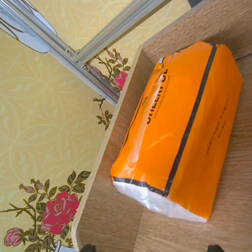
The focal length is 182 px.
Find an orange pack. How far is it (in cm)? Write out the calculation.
Position in the image: (177, 133)
Edges: (155, 212), (199, 41)
Span in pixels = √((199 − 155)² + (212 − 41)²) = 177 px
Real span ≈ 15.5 cm
Depth = focal length × real span / span in pixels = 182 × 15.5 / 177 = 15.9 cm
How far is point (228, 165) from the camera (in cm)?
18.4
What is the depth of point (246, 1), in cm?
18.4
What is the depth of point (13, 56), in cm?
50.2
